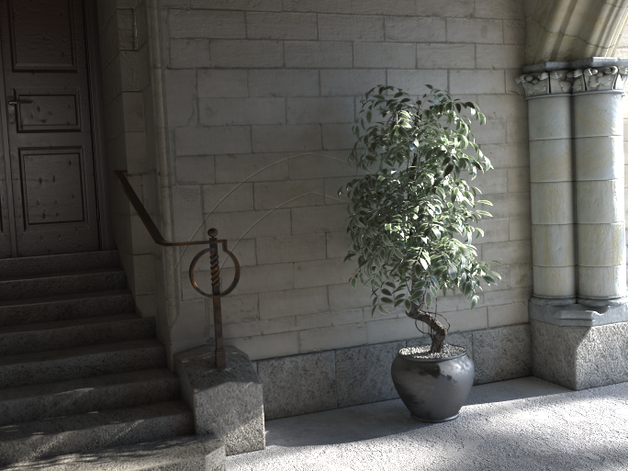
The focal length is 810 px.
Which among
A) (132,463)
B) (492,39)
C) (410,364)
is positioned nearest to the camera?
(132,463)

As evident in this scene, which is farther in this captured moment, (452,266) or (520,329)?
(520,329)

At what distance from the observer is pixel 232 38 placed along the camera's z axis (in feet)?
12.7

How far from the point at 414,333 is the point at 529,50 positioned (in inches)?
66.1

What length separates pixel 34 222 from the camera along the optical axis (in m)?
4.74

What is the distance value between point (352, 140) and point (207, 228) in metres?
0.86

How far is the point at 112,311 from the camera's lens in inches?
172

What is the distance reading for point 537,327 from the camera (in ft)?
14.7

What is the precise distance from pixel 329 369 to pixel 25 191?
2044 millimetres

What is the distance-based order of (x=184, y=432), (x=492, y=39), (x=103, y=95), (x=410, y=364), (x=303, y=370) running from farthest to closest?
(x=103, y=95), (x=492, y=39), (x=303, y=370), (x=410, y=364), (x=184, y=432)

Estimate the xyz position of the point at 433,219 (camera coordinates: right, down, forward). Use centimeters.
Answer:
(53, -7, 356)

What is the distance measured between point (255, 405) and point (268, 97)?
1458 millimetres

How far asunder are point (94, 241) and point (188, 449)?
1923 mm

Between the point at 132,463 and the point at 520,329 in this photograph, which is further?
the point at 520,329

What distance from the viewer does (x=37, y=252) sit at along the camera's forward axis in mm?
4746

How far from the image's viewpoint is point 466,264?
3.67 metres

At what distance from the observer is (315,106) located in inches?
159

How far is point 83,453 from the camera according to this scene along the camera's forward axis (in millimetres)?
3337

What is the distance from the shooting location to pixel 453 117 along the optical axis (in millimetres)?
3994

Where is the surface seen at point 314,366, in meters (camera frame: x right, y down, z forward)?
(0.00, 0.66, 4.08)

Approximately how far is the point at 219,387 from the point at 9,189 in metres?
1.97

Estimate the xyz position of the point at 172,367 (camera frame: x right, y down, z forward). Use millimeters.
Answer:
(-664, 620, 3855)

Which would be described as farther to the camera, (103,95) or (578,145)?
(103,95)
